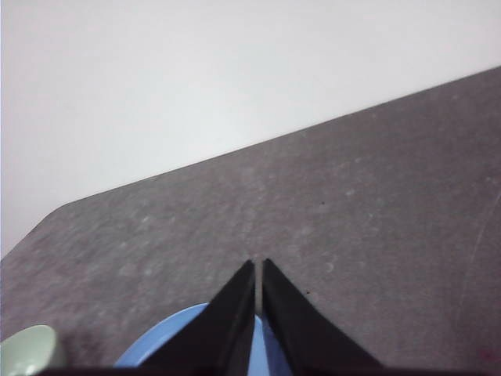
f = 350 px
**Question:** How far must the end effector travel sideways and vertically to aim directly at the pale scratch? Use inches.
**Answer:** right by 7.5 inches, down by 4.9 inches

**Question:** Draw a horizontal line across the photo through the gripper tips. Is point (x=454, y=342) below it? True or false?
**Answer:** true

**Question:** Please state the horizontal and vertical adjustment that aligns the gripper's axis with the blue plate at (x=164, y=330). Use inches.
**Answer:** left by 4.1 inches, down by 8.7 inches

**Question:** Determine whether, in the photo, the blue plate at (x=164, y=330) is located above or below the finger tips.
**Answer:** below

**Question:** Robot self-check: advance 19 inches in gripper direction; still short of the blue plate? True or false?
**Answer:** false

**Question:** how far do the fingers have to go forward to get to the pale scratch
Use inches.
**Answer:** 6.6 inches

